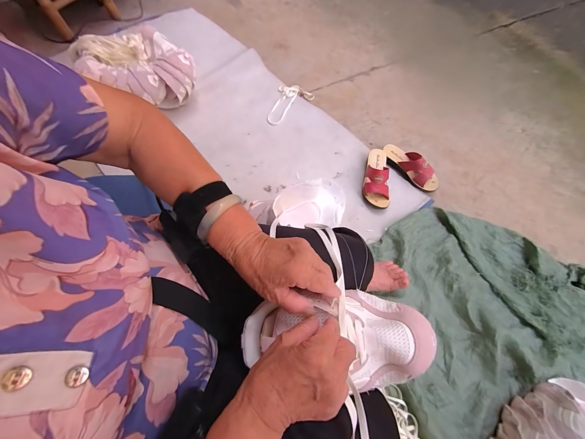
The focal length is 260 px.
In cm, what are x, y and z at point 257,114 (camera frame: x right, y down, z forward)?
(-14.5, -42.9, 105.4)

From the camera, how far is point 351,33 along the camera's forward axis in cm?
131.5

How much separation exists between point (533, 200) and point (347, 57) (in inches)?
38.12

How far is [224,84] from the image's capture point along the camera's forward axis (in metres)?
1.114

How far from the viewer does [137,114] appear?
26.4 cm

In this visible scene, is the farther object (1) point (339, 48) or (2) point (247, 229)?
(1) point (339, 48)

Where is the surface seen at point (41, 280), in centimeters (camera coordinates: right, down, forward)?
(-16.2, 3.9, 16.6)

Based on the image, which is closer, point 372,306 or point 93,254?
point 93,254

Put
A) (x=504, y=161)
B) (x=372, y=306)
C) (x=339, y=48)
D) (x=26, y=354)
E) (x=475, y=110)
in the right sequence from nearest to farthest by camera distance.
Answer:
(x=26, y=354)
(x=372, y=306)
(x=504, y=161)
(x=475, y=110)
(x=339, y=48)

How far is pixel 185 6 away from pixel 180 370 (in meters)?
1.723

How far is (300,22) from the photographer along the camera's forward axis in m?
1.337

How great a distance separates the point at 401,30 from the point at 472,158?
0.823m

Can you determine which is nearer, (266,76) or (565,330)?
(565,330)

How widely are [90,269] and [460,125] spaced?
122.8 centimetres

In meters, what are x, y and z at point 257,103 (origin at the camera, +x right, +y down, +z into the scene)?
(-0.147, -0.490, 1.080)

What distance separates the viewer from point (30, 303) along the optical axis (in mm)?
161

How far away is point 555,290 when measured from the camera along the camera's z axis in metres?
0.735

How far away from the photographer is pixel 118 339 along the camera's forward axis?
0.198m

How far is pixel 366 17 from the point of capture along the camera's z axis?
137.0 centimetres

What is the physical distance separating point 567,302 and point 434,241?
370 mm

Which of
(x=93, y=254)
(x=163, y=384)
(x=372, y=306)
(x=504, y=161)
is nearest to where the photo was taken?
(x=93, y=254)

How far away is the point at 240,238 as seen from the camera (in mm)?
277

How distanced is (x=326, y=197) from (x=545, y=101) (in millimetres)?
1206
